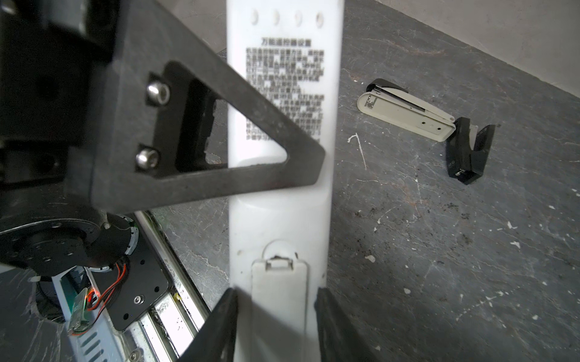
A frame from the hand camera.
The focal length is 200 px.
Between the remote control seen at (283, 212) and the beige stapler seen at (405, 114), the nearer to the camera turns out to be the remote control.
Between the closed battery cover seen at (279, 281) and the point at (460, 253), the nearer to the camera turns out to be the closed battery cover seen at (279, 281).
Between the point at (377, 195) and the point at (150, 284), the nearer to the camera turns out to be the point at (150, 284).
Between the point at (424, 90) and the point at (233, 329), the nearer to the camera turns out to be the point at (233, 329).
